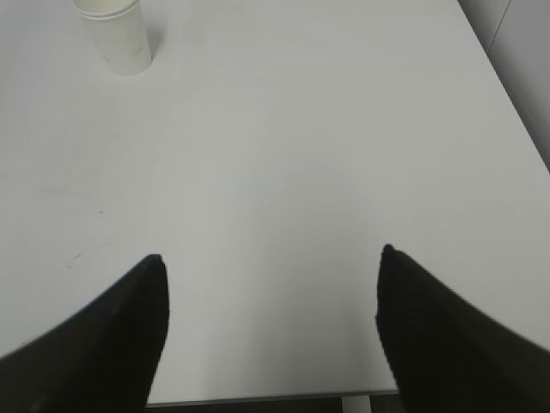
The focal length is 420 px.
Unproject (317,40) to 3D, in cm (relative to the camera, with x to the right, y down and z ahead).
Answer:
(5.1, -19.0, 53.8)

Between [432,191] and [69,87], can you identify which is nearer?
[432,191]

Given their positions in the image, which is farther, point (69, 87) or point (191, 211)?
point (69, 87)

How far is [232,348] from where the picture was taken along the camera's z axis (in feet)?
1.061

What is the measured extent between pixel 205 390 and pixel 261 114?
27.9 cm

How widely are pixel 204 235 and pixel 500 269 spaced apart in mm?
255

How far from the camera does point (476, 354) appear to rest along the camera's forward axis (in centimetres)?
7.5

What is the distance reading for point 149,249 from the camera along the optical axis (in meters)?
0.371

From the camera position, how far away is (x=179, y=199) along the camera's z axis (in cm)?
40.2

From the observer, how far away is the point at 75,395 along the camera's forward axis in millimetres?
68

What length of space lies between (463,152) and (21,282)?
1.398 ft

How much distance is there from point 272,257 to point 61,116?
29.0cm

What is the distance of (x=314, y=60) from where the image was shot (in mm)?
516

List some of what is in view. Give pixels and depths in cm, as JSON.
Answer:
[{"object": "paper cup", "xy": [115, 34], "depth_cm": 45.8}]

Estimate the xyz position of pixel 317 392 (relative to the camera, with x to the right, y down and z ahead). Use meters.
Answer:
(0.029, 0.145, 0.305)

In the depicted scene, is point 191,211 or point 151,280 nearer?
point 151,280

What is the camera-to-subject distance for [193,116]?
46.6cm

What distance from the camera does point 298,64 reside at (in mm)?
513
